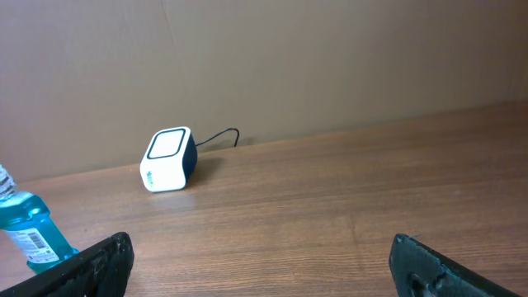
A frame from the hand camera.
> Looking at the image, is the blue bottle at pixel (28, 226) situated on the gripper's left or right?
left
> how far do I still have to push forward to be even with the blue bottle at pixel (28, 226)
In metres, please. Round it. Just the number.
0.17
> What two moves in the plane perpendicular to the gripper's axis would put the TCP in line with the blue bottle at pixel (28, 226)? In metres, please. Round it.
left by 0.28, then down by 0.14
